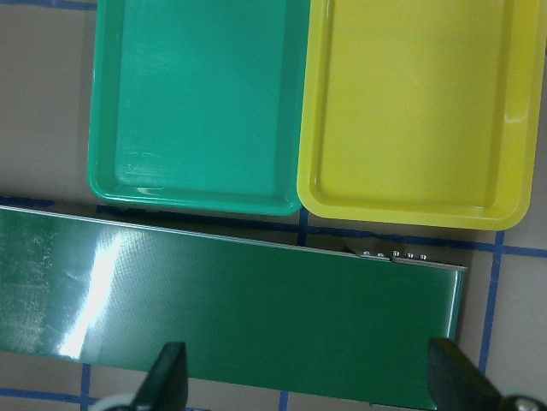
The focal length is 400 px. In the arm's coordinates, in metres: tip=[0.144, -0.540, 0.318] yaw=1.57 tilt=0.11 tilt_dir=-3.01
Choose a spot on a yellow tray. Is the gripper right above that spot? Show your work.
Yellow tray: at (418, 112)
Going straight down, the gripper lands at: (291, 265)
Gap right in the picture ~ 0.156 m
Gap up in the picture ~ 0.171 m
Picture right, in the arm's axes = (cos(yaw), sin(yaw)) = (cos(1.57), sin(1.57)) = (0.001, 1.000)
Picture up, in the arm's axes = (-sin(yaw), cos(yaw)) = (-1.000, 0.001)
Move = gap right * picture right + gap up * picture up = 0.156 * (0.001, 1.000) + 0.171 * (-1.000, 0.001) = (-0.171, 0.156) m
Target = tip + move = (0.144, -0.540) + (-0.171, 0.156) = (-0.027, -0.384) m
Distance to move = sqrt((-0.171)**2 + 0.156**2) = 0.231 m
Lined up (within 0.02 m)? 0.231 >= 0.02, so no
